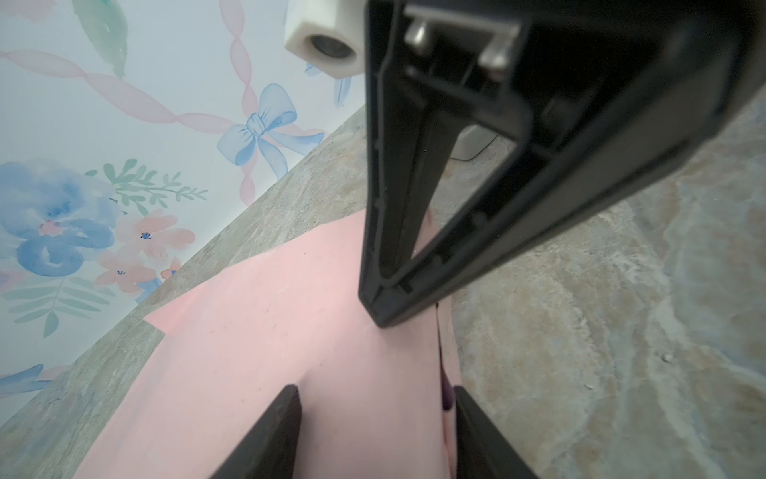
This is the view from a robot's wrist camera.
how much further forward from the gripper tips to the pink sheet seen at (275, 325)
roughly 3.2 centimeters
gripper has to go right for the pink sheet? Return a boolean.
false
